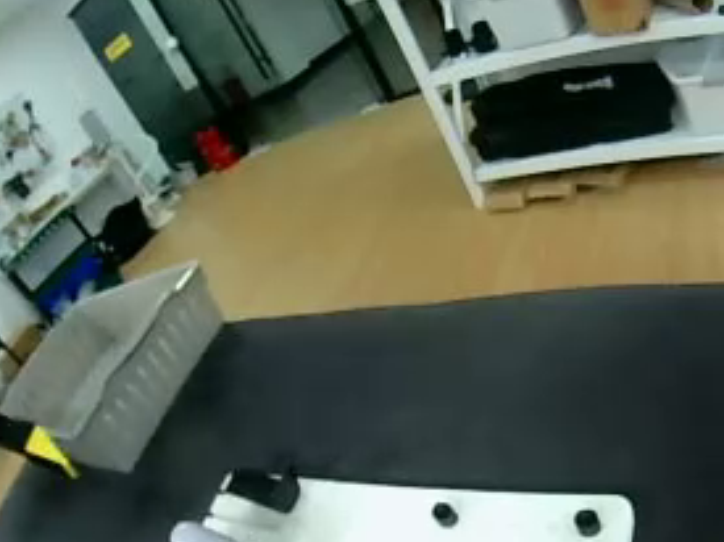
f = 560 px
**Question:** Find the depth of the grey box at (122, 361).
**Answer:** The camera is 0.51 m from the grey box at (122, 361).

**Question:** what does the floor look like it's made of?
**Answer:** it looks like wood or a wood-effect laminate.

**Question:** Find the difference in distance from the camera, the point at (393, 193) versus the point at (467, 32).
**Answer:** Approximately 0.68 m.

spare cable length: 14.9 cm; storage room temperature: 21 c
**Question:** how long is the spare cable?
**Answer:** the spare cable is 14.9 cm long.

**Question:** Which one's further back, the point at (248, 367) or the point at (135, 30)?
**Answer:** Looks like the point at (135, 30).

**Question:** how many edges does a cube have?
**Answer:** twelve edges

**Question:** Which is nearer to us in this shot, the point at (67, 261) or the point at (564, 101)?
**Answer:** The point at (564, 101) is nearer the lens.

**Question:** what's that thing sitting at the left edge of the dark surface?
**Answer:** a grey plastic basket

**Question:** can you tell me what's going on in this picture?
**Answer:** it's a tilted, slightly blurry view of a workshop-like room, with a dark tabletop in front, a grey basket on the left, and white shelving at the back.

